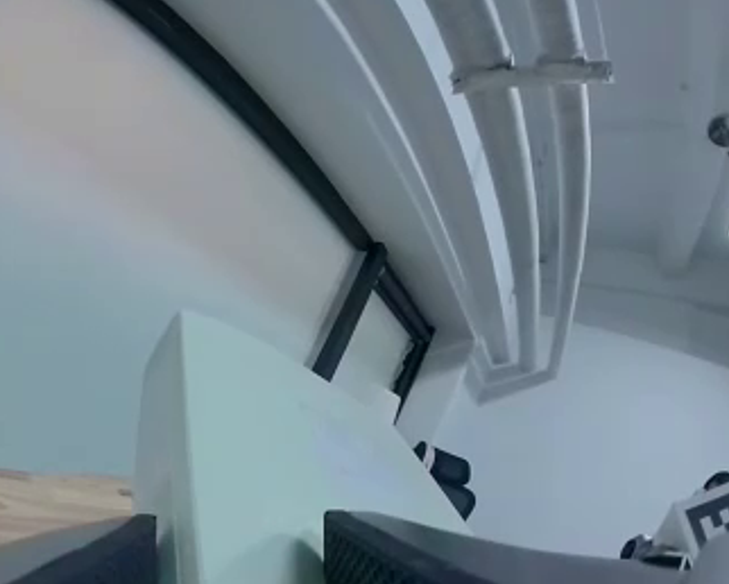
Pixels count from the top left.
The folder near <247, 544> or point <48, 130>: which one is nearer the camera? the folder near <247, 544>
